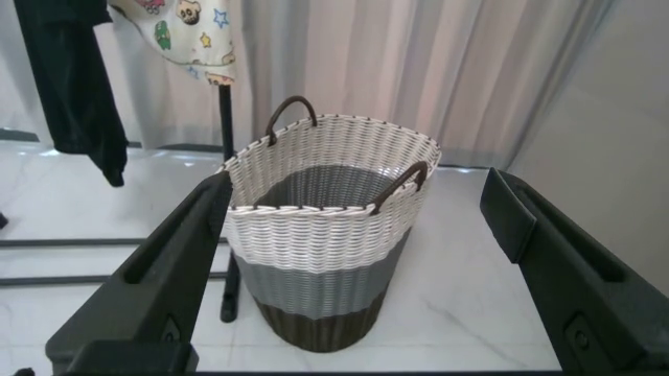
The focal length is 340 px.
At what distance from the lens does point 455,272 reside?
1.09 metres

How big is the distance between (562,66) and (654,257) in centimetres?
89.2

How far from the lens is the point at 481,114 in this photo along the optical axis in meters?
1.51

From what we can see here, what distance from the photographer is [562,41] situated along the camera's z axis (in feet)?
4.41

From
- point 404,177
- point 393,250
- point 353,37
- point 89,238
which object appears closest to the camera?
point 404,177

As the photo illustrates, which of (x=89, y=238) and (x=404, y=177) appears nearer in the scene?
(x=404, y=177)

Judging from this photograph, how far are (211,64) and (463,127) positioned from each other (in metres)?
1.24

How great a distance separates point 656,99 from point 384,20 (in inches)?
33.94

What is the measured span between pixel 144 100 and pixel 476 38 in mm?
1339

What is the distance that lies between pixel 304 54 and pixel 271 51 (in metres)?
0.13

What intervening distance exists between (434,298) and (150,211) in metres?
0.95

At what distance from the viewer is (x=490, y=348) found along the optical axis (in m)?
0.86

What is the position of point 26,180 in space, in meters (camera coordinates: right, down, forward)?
(-1.066, -0.026, 1.175)

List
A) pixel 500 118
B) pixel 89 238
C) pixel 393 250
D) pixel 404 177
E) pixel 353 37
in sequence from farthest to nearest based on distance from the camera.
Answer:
pixel 500 118
pixel 353 37
pixel 89 238
pixel 393 250
pixel 404 177

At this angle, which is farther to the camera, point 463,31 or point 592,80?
point 463,31

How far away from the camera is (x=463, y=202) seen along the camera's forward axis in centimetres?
143.7

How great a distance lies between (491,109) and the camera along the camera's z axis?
4.929ft

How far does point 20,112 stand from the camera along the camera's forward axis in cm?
137.6

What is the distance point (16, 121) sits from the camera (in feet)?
4.56

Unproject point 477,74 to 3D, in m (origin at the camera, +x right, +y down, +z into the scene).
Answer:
(0.616, -0.474, 1.404)

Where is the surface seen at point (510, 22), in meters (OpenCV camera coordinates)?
(0.705, -0.645, 1.301)

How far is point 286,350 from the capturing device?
793mm

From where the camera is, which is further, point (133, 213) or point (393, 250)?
point (133, 213)
